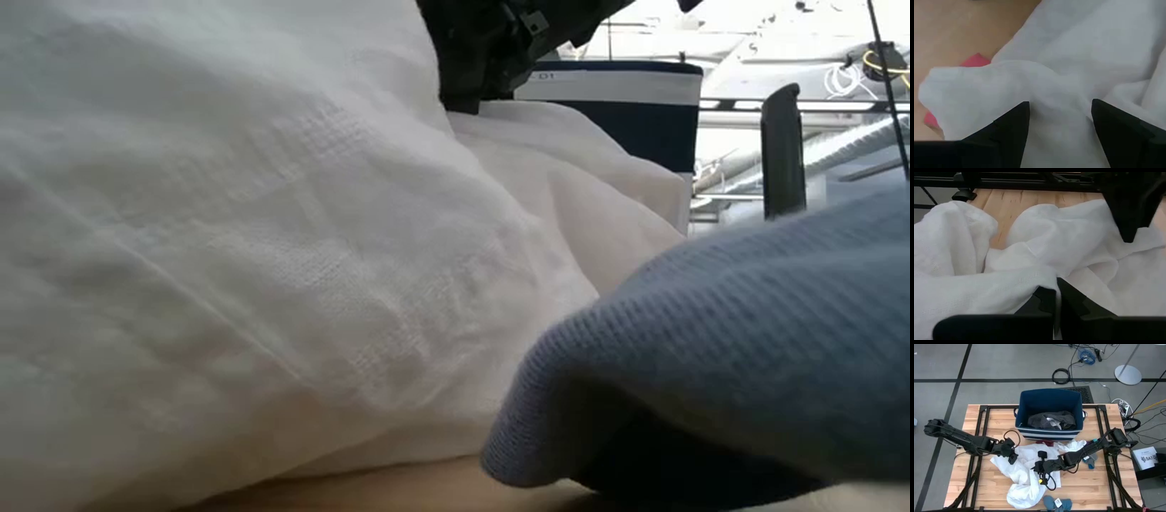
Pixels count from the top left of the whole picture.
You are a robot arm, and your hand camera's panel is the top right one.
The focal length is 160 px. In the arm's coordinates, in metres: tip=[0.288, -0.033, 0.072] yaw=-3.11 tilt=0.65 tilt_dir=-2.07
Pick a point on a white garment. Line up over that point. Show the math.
White garment: at (1060, 123)
Spot straight below the gripper: (1054, 108)
Gap right in the picture ≈ 0.006 m
Gap up in the picture ≈ -0.010 m
Picture right, in the arm's axes = (cos(yaw), sin(yaw)) = (cos(-3.11), sin(-3.11)) = (-1.000, -0.032)
Picture up, in the arm's axes = (-sin(yaw), cos(yaw)) = (0.032, -1.000)
Move = gap right × picture right + gap up × picture up = 0.006 × (-1.000, -0.032) + (-0.010) × (0.032, -1.000) = (-0.006, 0.010) m
Target = tip + move = (0.288, -0.033) + (-0.006, 0.010) = (0.282, -0.023) m
Distance to move = √((-0.006)² + 0.010²) = 0.012 m
Lined up before the move (within 0.02 m)? 0.012 < 0.02, so yes
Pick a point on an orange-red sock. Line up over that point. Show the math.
Orange-red sock: at (975, 62)
Spot straight below the gripper: (1054, 108)
Gap right in the picture ≈ -0.060 m
Gap up in the picture ≈ 0.049 m
Picture right, in the arm's axes = (cos(yaw), sin(yaw)) = (cos(-3.11), sin(-3.11)) = (-1.000, -0.032)
Picture up, in the arm's axes = (-sin(yaw), cos(yaw)) = (0.032, -1.000)
Move = gap right × picture right + gap up × picture up = -0.060 × (-1.000, -0.032) + 0.049 × (0.032, -1.000) = (0.062, -0.047) m
Target = tip + move = (0.288, -0.033) + (0.062, -0.047) = (0.350, -0.080) m
Distance to move = √(0.062² + (-0.047)²) = 0.078 m
Lined up before the move (within 0.02 m)? 0.078 ≥ 0.02, so no
